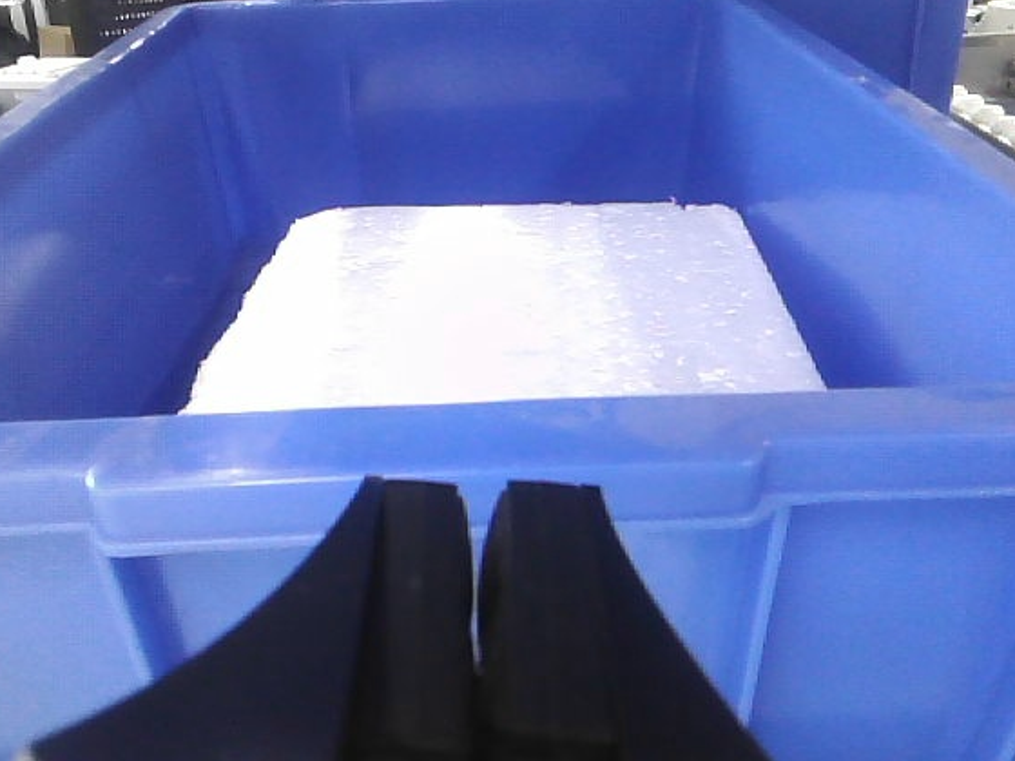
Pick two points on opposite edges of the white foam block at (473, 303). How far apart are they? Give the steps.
Actual size: about 24.0 cm
Opposite edges: (238, 312), (778, 292)
Size in pixels = sqrt((778 - 238)^2 + (312 - 292)^2) = 540 px
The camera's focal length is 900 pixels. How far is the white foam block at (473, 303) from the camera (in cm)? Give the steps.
Distance = focal length * actual size / size in pixels = 900 * 24.0 / 540 = 40.0 cm
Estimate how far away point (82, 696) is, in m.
0.212
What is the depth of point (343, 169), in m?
0.616
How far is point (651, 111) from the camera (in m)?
0.593
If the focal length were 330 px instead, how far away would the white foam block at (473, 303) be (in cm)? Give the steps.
Distance = focal length * actual size / size in pixels = 330 * 24.0 / 540 = 14.7 cm
